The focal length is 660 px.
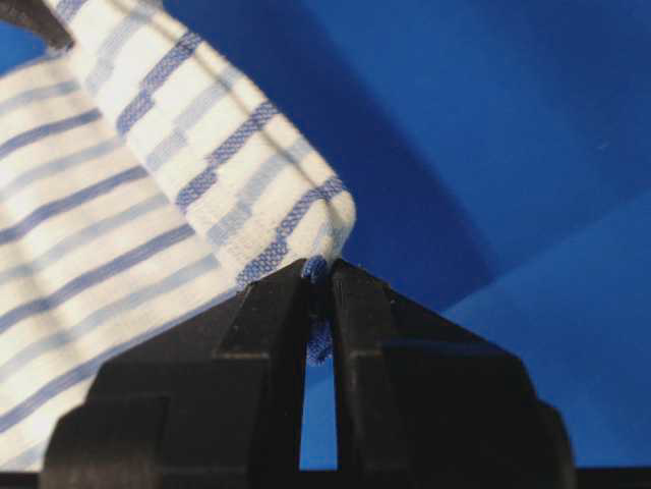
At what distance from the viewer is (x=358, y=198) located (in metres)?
0.223

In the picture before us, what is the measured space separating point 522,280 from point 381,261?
0.046 metres

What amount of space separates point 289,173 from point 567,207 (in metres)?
0.100

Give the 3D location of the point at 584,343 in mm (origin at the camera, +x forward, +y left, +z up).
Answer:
(211, -84, -29)

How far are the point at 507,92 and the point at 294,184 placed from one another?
9.7 cm

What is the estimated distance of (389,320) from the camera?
0.328 ft

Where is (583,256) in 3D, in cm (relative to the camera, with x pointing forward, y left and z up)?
(21.8, -8.7, -0.1)

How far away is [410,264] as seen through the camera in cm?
21.7

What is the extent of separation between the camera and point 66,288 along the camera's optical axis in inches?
8.12

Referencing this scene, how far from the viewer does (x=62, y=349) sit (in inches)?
7.91

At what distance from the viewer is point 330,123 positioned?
9.04 inches

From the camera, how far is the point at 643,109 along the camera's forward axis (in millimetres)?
232

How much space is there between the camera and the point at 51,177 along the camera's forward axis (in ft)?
0.708

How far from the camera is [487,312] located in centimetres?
21.3

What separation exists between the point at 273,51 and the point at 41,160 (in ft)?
0.288

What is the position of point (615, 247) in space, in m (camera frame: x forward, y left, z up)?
(0.219, -0.098, 0.002)

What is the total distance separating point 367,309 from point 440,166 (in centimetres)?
12.9

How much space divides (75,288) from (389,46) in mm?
136
